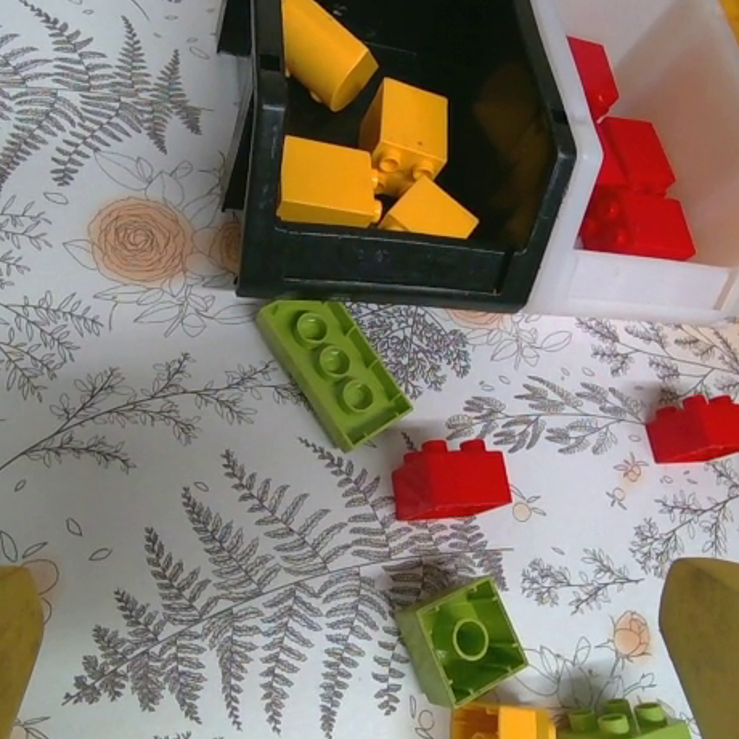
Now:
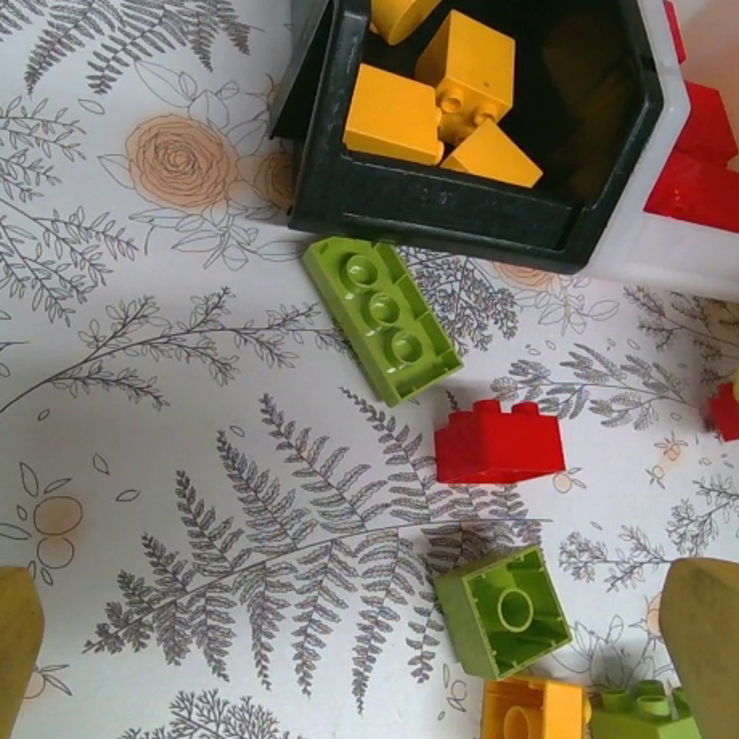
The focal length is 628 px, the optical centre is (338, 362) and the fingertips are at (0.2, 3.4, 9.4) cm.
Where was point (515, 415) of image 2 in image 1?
[462, 453]
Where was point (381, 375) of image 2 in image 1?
[334, 423]
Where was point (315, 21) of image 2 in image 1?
[246, 109]
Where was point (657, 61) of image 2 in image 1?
[569, 114]
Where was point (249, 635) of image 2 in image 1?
[219, 678]
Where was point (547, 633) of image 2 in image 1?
[505, 660]
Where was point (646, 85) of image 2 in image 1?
[558, 138]
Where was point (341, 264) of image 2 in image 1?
[292, 323]
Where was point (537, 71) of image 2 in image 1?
[470, 124]
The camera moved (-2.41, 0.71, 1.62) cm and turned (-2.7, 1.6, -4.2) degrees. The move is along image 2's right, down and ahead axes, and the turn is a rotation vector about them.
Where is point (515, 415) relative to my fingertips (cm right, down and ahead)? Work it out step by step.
Match in image 1: (462, 453)
Lens distortion: small
With the camera's turn undone = (462, 453) rotated by (2.7, -1.6, 4.2) degrees = (437, 431)
Parallax in x = 437 − 515 = -78 px
Pixels from centre = 437 − 338 = 99 px
Depth = (focal length × move right − pixels from centre × move ahead) / parallax = (628 × (-2.41) − 99 × 1.62) / (-78) = (-1513.48 − 160.38) / (-78) = -1673.86 / (-78) = 21.5 cm
Right of the camera = (x − centre x) × depth / focal length = (515 − 338) × 21.5 / 628 = 6.1 cm
Down from the camera = (y − centre y) × depth / focal length = (415 − 362) × 21.5 / 628 = 1.8 cm
Offset = (right, down, depth) − fingertips = (6.1, 1.8, 21.5) − (0.2, 3.4, 9.4) = (5.9, -1.6, 12.1) cm
Would closing now pinch that exact spot? no
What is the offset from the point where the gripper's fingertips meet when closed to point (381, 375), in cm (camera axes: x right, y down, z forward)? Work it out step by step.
Match in image 1: (334, 423)
Lens distortion: small
With the camera's turn undone = (334, 423) rotated by (2.7, -1.6, 4.2) degrees = (313, 392)
Parallax in x = 313 − 381 = -68 px
Pixels from centre = 313 − 338 = -25 px
Depth = (focal length × move right − pixels from centre × move ahead) / parallax = (628 × (-2.41) − (-25) × 1.62) / (-68) = (-1513.48 − (-40.5)) / (-68) = -1472.98 / (-68) = 21.7 cm
Right of the camera = (x − centre x) × depth / focal length = (381 − 338) × 21.7 / 628 = 1.5 cm
Down from the camera = (y − centre y) × depth / focal length = (375 − 362) × 21.7 / 628 = 0.4 cm
Offset = (right, down, depth) − fingertips = (1.5, 0.4, 21.7) − (0.2, 3.4, 9.4) = (1.3, -3.0, 12.3) cm
Would closing now pinch that exact spot? no
